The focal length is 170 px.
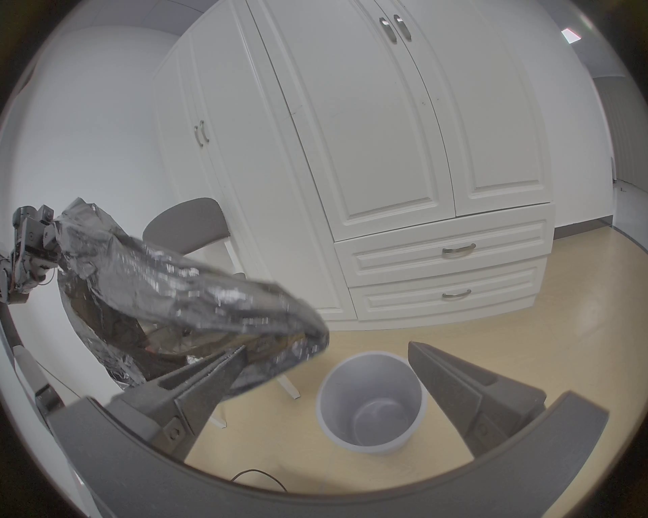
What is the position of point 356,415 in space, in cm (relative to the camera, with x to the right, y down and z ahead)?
(10.0, 47.9, 41.9)

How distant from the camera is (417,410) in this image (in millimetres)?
256

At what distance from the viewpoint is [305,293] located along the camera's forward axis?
754mm

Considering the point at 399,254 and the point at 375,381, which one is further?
the point at 399,254

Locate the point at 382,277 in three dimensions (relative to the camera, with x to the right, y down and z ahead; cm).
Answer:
(20.7, 6.4, 59.7)

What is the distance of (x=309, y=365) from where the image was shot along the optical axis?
68.0 cm

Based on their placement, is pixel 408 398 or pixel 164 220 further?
pixel 164 220

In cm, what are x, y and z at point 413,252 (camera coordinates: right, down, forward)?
(28.6, -2.2, 52.1)

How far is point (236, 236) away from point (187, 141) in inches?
20.78

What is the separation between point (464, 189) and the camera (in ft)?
1.31

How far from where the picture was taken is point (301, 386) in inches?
23.11

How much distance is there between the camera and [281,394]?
1.882 ft

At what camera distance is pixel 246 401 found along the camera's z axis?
563 mm

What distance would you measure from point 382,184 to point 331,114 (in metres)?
0.26

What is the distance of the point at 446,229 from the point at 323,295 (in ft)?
1.70

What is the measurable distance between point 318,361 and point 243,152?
0.88 m

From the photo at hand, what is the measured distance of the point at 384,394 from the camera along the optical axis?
0.43 meters

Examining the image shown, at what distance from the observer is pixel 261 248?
2.345 feet

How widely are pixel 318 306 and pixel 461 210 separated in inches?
25.86

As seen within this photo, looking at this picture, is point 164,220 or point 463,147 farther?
point 164,220

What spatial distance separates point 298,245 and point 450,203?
0.53m
